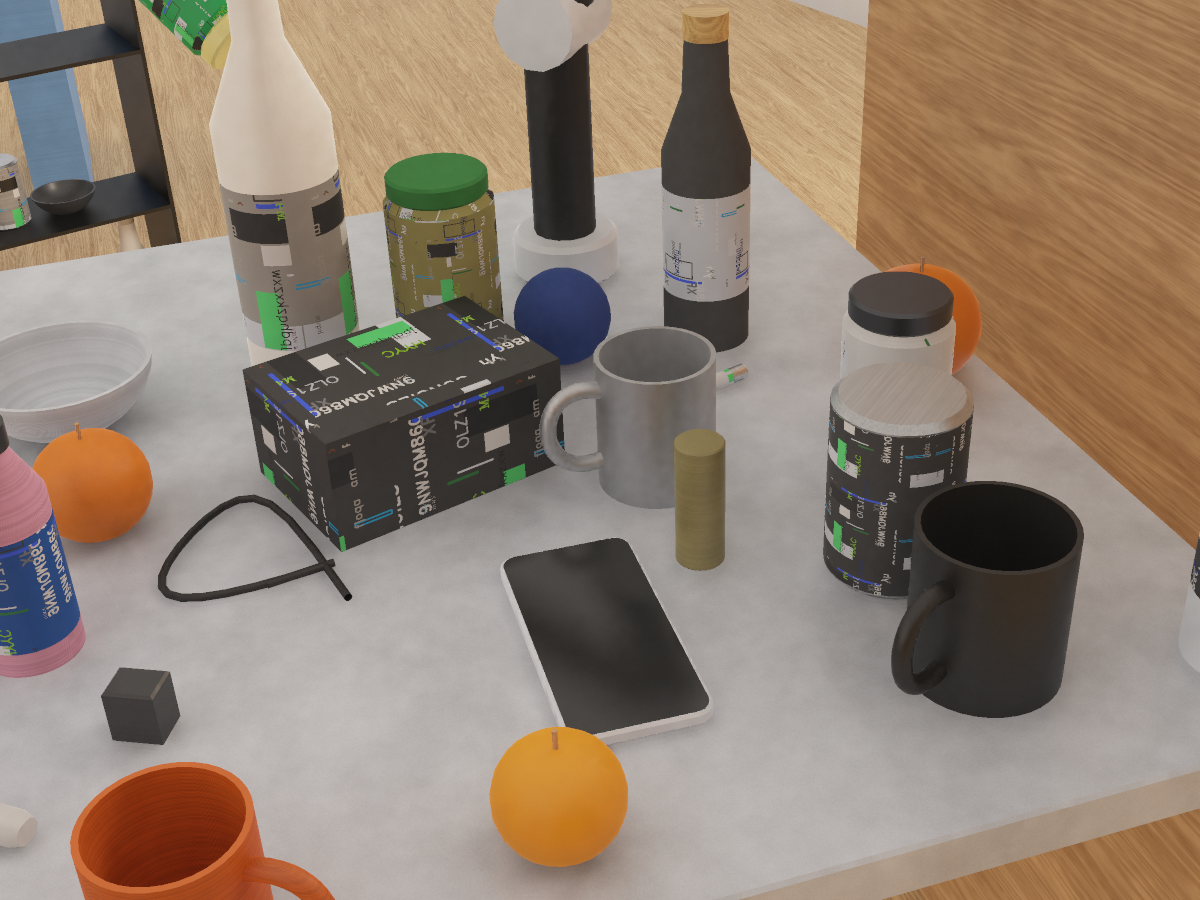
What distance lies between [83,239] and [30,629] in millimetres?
2585

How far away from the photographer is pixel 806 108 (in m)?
3.714

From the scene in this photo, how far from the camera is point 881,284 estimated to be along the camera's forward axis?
938mm

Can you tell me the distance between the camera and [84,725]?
0.786 metres

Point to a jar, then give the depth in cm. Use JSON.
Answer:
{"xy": [197, 26], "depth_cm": 121.0}

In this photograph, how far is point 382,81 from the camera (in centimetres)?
399.9

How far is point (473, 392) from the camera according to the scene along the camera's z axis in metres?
0.912

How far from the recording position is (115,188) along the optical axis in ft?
8.926

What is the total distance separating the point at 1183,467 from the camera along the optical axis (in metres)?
1.072

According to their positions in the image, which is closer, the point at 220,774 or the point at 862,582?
the point at 220,774

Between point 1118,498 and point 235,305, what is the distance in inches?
25.68

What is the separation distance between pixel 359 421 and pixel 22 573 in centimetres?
19.8

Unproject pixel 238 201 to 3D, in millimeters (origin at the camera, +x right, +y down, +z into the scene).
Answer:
(-227, -156, 984)

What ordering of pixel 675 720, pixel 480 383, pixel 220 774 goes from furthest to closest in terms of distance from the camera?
pixel 480 383
pixel 675 720
pixel 220 774

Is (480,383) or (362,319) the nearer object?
(480,383)

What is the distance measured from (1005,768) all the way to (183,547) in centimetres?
47.6

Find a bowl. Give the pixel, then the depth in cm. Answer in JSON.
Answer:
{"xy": [70, 377], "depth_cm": 107.5}

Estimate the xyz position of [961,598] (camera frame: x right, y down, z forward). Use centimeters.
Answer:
(17.0, 7.0, 73.6)

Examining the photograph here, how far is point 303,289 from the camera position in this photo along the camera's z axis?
1.012m
